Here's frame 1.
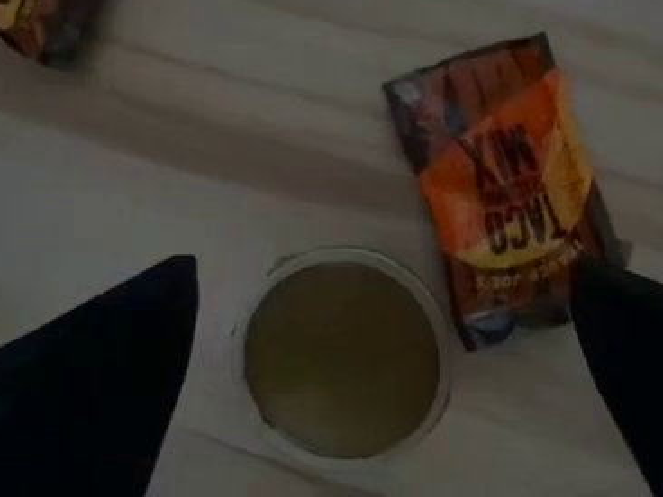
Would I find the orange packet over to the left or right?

right

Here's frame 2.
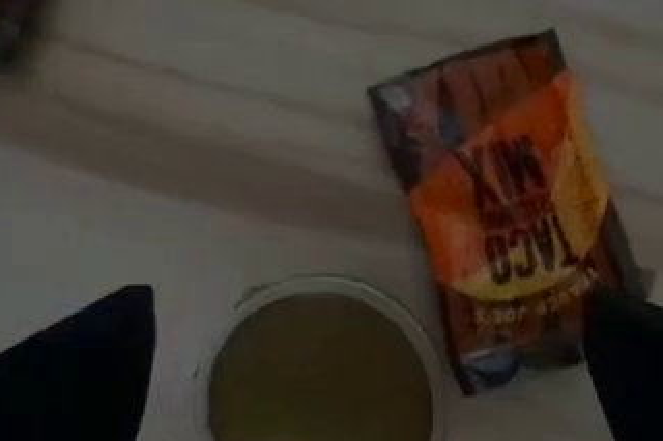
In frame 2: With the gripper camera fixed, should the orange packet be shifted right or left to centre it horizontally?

left

